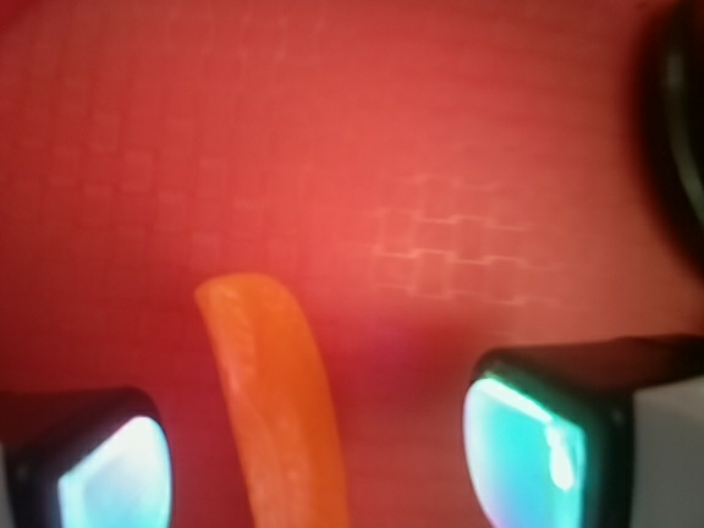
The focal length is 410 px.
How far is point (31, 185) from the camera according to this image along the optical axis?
80 millimetres

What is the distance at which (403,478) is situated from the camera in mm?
88

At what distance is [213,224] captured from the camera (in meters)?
0.085

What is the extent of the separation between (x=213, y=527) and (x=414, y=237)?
7.7cm

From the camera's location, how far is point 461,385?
0.091 m

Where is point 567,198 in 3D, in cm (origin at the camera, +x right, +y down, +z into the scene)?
(5.0, -1.5, 9.6)

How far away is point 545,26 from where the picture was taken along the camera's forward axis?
97mm

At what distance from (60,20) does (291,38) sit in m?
0.053

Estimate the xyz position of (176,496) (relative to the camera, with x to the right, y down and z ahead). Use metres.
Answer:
(-0.038, 0.051, 0.082)

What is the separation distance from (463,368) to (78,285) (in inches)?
3.37

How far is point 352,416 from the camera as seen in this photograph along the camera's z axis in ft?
0.286

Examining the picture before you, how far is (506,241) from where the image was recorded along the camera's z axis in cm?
9.3

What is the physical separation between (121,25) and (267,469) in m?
0.099

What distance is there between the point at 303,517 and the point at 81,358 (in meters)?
0.056

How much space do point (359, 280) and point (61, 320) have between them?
6.5 centimetres

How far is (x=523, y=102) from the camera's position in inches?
3.76

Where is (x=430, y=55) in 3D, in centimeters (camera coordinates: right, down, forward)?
(1.8, -4.8, 9.3)

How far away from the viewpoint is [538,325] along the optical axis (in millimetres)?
93
